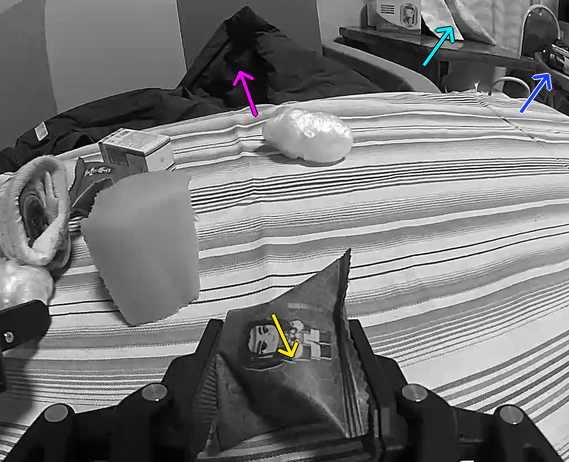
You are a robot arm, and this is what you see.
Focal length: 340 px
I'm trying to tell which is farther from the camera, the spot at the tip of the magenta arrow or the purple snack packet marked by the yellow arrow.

the spot at the tip of the magenta arrow

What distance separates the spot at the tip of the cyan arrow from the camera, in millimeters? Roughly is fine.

887 millimeters

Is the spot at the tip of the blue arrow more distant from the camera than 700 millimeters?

yes

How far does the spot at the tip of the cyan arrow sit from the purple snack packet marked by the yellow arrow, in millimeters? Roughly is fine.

1215 millimeters

